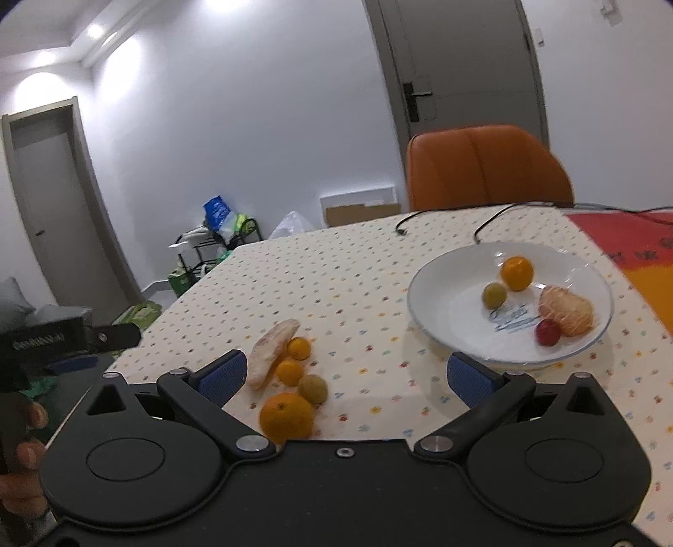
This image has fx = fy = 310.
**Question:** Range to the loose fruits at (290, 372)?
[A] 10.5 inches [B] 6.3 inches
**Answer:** A

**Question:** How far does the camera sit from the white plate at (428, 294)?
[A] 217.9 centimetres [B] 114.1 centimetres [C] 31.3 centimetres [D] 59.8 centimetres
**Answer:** C

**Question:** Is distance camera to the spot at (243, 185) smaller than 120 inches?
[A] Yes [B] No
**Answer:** A

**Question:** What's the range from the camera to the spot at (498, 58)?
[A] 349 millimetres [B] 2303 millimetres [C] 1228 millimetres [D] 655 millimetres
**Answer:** C

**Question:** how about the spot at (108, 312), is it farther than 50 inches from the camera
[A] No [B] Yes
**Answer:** B

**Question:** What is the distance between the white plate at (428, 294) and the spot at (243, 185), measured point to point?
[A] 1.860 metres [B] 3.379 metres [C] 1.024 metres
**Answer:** A

